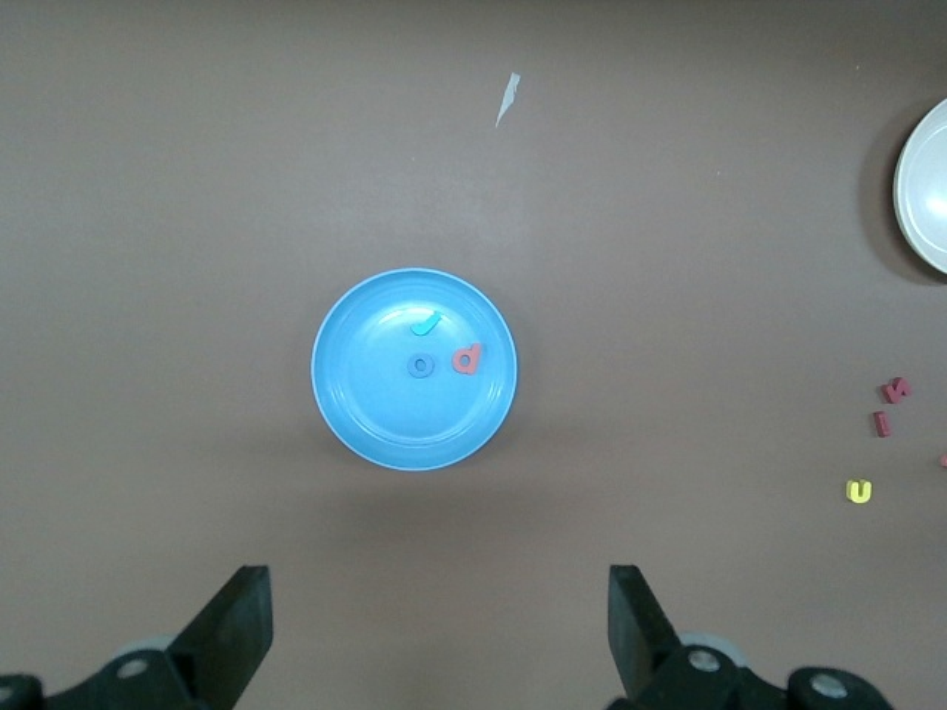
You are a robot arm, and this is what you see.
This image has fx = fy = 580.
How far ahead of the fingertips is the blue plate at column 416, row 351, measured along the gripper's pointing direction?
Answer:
about 0.410 m
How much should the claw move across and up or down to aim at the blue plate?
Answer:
0.051 m to the left and 0.037 m up
